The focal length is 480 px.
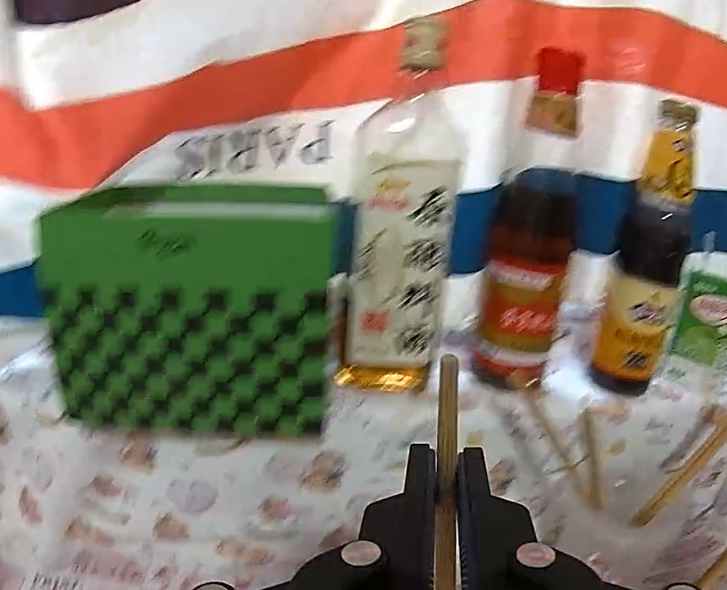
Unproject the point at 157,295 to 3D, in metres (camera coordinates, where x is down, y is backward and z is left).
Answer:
(-0.001, -0.242, 0.111)

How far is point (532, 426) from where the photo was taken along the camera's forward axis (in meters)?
0.325

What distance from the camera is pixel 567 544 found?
306 mm

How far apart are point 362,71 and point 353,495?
0.318m

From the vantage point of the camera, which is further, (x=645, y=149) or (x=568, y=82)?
(x=645, y=149)

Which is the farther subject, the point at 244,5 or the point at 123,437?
the point at 123,437

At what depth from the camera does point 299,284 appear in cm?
24.9

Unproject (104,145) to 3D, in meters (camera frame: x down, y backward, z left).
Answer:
(-0.104, -0.287, 0.181)

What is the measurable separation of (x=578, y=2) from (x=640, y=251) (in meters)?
0.208

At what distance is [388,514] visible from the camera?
89mm

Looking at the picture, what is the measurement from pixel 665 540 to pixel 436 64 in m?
0.354

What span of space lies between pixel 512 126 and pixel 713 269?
25.7 centimetres

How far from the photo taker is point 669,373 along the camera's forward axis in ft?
1.242

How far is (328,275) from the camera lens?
250mm

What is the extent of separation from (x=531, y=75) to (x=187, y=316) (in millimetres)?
275

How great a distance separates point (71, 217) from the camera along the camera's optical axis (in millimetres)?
223

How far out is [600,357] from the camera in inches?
14.18

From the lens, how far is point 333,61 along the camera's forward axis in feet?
1.124

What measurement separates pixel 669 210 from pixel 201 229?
1.036 feet

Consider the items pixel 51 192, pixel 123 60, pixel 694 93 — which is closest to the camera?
pixel 123 60

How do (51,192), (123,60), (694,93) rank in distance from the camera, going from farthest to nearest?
(694,93), (51,192), (123,60)

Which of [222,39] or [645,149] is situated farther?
[645,149]

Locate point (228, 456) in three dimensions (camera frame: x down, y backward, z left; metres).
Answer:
(0.105, -0.302, 0.093)
